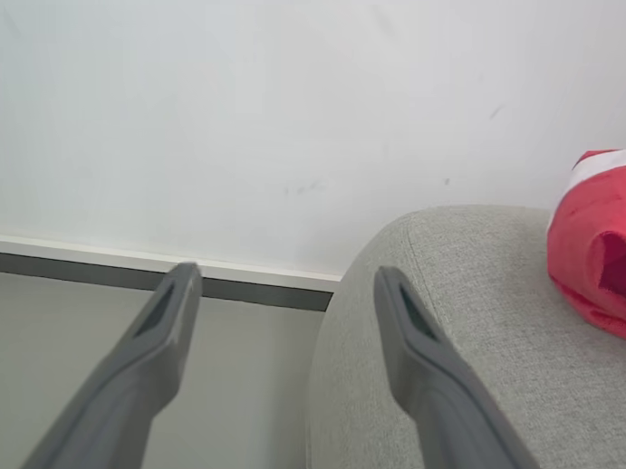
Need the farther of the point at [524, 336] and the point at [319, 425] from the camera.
the point at [319, 425]
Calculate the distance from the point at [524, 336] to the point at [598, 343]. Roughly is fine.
33 mm
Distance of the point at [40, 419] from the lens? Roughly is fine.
476 mm
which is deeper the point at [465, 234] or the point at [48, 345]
the point at [48, 345]
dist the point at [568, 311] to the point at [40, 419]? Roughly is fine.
535 mm
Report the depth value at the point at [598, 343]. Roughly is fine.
213 mm
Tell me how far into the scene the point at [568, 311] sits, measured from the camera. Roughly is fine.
232 mm
